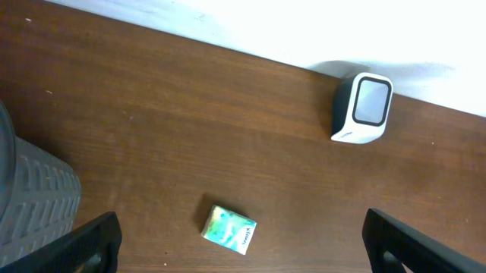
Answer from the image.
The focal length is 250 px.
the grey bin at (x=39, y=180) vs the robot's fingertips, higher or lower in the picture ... higher
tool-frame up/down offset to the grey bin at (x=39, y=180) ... 6.1 centimeters down
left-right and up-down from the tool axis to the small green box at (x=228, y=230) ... 2.3 centimeters left; 23.1 centimeters down
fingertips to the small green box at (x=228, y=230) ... 31.5 centimeters
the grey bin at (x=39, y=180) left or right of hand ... left
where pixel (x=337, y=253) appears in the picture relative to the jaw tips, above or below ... below
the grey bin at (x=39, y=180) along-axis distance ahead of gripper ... 11.0 centimeters
